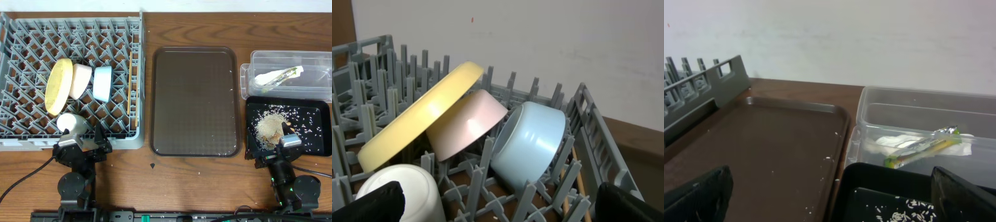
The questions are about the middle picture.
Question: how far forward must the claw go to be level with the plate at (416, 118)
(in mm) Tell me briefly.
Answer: 94 mm forward.

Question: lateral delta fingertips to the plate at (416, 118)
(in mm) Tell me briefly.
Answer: Best guess: 69 mm to the left.

